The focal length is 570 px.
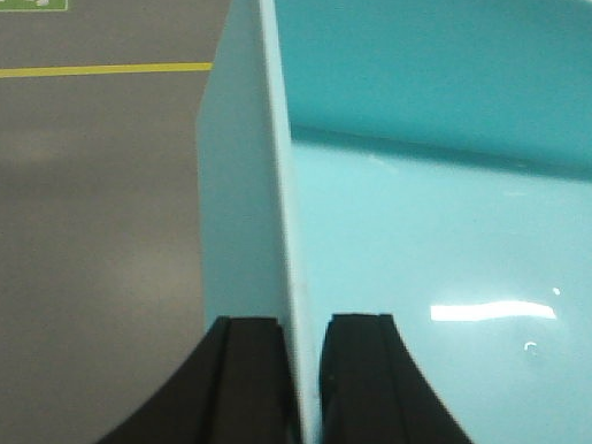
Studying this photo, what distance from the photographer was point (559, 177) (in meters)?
0.312

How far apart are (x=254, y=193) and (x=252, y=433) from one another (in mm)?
73

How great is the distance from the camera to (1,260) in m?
1.422

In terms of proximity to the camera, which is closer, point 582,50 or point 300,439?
point 300,439

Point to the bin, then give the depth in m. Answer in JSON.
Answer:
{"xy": [456, 226], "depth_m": 0.266}

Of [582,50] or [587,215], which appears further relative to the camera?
[587,215]

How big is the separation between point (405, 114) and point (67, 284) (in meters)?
1.292

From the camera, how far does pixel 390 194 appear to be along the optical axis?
26.0 cm

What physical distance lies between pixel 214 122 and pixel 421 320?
0.115 meters

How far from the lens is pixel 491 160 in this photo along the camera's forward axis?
0.969ft

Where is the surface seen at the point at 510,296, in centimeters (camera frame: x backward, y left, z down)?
(-26.4, -9.8, 3.4)

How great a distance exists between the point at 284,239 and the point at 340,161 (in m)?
0.146

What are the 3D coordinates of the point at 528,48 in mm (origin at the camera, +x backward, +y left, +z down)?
(-231, -95, -71)

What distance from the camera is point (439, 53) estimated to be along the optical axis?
219 mm

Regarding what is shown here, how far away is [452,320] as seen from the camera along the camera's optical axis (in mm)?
243

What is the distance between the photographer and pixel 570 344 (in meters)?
0.269

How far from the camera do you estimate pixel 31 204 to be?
1.643m
